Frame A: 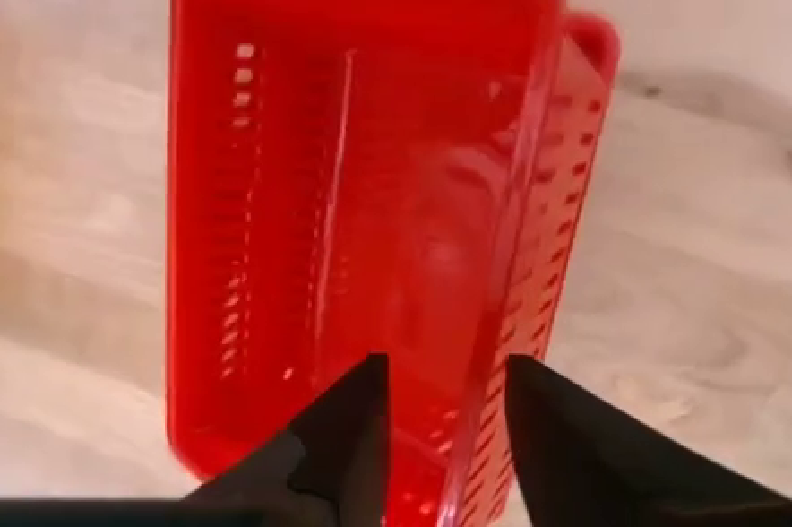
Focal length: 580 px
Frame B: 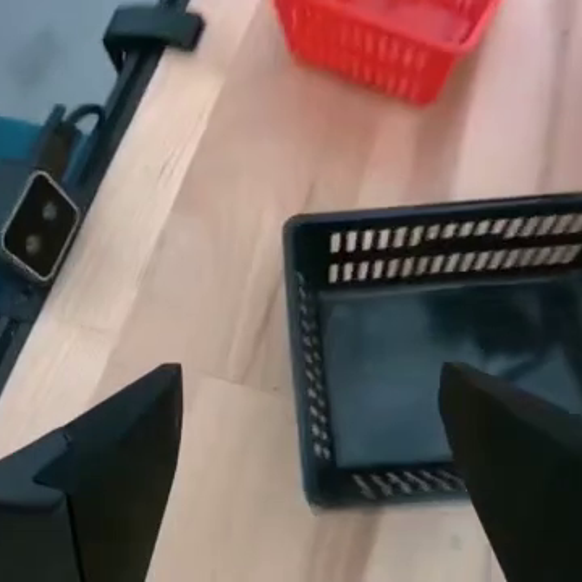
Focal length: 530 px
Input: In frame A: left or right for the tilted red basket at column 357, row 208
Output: Left.
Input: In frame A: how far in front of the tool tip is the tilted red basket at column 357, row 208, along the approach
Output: Roughly 4.7 inches.
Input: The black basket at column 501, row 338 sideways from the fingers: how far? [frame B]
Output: 3.9 inches right.
